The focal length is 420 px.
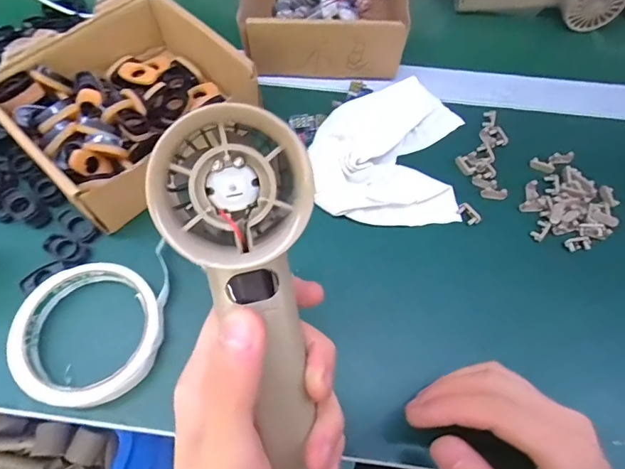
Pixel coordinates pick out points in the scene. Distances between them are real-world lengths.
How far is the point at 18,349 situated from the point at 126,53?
269 mm

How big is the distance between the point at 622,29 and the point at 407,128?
0.315m

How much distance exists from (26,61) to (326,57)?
24.2 centimetres

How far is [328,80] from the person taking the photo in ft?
1.276

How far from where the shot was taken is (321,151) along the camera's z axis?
336mm

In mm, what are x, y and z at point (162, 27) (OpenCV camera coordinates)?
(-139, -193, 392)

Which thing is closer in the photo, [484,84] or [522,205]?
[522,205]

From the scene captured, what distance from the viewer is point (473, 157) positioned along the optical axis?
0.351m

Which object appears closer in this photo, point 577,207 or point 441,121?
point 577,207

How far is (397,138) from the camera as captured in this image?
1.187ft

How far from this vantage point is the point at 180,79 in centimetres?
38.8

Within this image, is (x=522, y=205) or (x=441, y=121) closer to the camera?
(x=522, y=205)

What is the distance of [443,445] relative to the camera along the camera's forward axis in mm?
217

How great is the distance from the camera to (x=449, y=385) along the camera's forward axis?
0.232m

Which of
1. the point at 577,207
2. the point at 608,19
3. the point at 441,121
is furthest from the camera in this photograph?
the point at 608,19

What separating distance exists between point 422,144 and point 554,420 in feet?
0.750

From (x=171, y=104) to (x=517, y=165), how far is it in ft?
0.973

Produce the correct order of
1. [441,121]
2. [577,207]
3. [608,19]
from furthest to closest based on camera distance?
[608,19], [441,121], [577,207]

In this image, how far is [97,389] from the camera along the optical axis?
0.264 m

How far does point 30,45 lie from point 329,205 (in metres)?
0.264

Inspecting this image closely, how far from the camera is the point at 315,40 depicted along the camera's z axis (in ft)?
1.216

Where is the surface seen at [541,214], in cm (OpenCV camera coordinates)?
(18.1, -1.6, 33.3)

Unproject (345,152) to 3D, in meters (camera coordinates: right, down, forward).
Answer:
(0.027, -0.065, 0.336)
